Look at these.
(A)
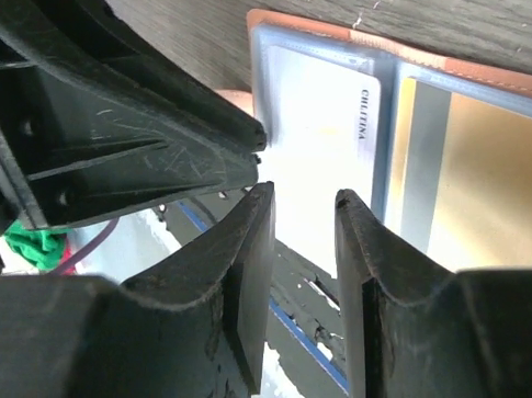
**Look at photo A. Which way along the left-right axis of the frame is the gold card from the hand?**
right

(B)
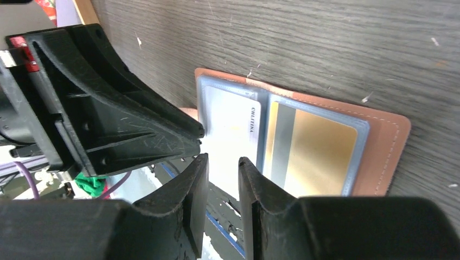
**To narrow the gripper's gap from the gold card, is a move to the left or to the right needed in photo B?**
right

